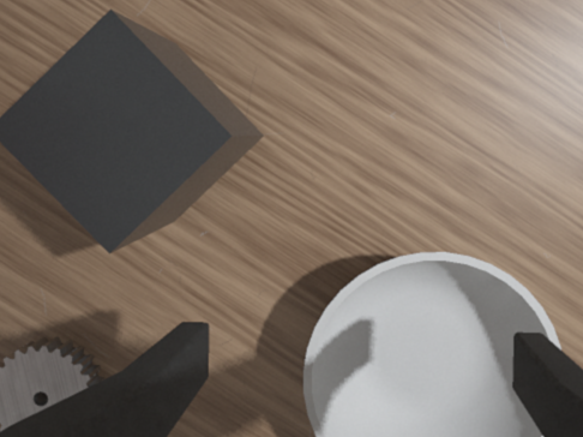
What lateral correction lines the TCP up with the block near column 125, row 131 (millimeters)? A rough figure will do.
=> Best guess: 72 millimeters to the left.
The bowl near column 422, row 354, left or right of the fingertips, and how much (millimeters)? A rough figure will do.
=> Roughly 26 millimeters to the right for the bowl near column 422, row 354.
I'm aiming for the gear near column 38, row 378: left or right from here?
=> Left, that's it.
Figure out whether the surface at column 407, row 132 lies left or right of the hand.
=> Easy: right.
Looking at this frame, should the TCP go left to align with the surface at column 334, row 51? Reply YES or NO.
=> YES
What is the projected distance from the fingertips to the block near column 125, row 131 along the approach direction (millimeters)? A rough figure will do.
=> It's 7 millimeters.
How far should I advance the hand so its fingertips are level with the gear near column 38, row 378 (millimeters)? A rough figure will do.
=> Around 53 millimeters forward.
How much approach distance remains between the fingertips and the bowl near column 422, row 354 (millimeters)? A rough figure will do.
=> I'd say 62 millimeters.
